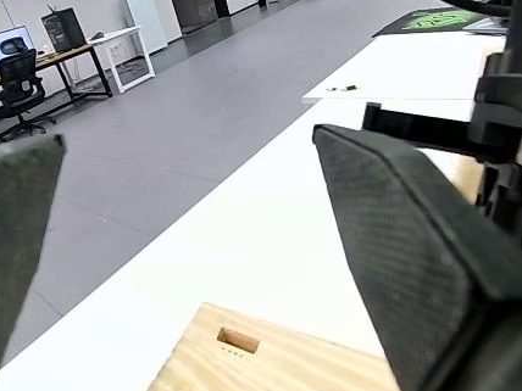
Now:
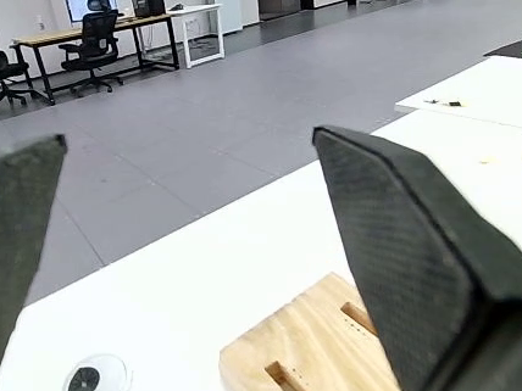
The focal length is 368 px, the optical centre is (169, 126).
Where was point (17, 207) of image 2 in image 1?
on the gripper
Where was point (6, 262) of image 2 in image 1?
on the gripper
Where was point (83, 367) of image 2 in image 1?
out of view
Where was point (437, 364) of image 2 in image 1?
on the gripper
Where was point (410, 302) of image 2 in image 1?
on the gripper
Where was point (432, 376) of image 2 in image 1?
on the gripper
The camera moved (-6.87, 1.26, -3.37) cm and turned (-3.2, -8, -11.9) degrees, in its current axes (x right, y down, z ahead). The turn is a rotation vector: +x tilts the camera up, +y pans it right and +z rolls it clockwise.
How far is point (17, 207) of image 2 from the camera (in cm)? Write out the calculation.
In image 1: it moves with the camera, so can't triangulate
Depth: about 7.4 cm
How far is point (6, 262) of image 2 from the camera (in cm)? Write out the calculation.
In image 1: it moves with the camera, so can't triangulate
Depth: about 7.0 cm
